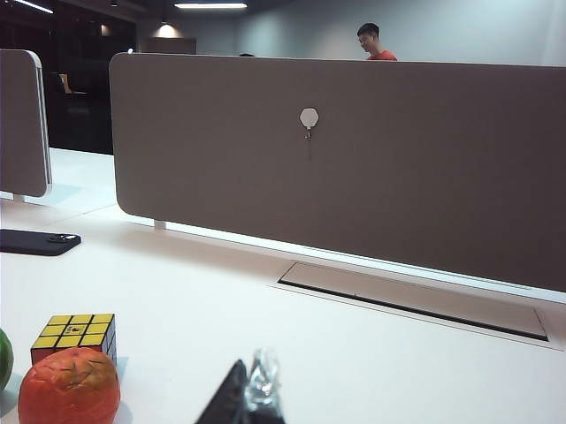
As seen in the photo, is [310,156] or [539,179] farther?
[310,156]

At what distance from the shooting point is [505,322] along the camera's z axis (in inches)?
21.58

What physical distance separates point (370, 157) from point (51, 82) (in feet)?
6.903

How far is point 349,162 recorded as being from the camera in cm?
66.7

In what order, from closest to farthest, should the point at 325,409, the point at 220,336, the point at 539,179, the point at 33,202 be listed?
1. the point at 325,409
2. the point at 220,336
3. the point at 539,179
4. the point at 33,202

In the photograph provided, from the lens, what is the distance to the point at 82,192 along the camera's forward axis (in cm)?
109.8

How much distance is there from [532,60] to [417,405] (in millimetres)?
3843

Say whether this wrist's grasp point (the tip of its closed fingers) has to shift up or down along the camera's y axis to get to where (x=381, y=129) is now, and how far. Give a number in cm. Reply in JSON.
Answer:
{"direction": "up", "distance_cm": 16.6}

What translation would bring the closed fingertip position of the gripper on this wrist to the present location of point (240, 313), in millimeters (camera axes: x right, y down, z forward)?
(-54, 98, 436)

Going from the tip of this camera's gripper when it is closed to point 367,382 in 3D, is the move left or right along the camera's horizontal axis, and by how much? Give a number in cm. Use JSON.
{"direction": "right", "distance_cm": 9.0}

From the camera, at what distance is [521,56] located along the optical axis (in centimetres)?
340.9

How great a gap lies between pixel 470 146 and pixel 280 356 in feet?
1.346

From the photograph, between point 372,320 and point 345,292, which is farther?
point 345,292

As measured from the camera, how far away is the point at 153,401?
37.1 centimetres

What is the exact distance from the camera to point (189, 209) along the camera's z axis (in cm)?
79.8

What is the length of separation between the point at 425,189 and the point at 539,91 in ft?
0.656

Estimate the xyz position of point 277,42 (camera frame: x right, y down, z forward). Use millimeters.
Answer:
(-113, -1756, 4214)

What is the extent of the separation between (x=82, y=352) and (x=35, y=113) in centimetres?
74.0

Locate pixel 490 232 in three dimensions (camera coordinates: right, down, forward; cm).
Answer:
(31.1, 3.4, 62.1)

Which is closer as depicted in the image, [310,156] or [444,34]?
[310,156]

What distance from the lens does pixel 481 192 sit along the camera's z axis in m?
0.611

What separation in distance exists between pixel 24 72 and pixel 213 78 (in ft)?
1.494

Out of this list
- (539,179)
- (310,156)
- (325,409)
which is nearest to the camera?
(325,409)

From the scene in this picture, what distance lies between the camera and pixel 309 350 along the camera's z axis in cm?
46.1

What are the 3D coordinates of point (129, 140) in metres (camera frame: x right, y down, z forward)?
(-0.316, -0.141, 0.803)

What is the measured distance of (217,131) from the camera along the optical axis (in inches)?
28.92

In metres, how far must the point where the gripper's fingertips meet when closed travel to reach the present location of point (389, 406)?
0.340
